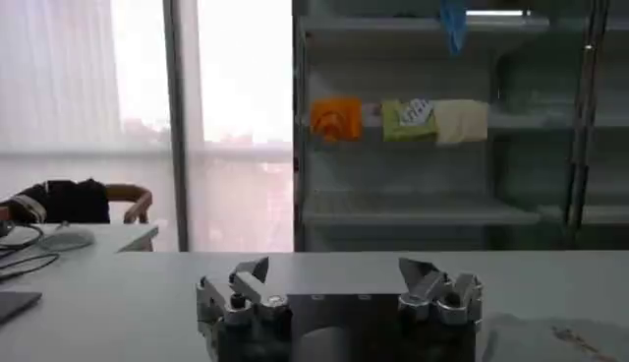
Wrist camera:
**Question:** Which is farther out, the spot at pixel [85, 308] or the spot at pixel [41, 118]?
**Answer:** The spot at pixel [41, 118], it's more distant.

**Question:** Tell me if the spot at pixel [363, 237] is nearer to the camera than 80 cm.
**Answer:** no

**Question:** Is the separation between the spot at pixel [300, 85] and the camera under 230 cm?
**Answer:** yes

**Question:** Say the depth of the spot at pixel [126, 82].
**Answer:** Somewhere near 179 cm.

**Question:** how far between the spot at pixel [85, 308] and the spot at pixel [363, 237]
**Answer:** ~127 cm

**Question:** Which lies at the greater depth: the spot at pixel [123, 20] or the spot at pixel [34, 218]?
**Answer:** The spot at pixel [123, 20] lies farther out.

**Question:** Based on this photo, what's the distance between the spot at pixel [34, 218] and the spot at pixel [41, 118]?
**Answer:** About 75 cm.

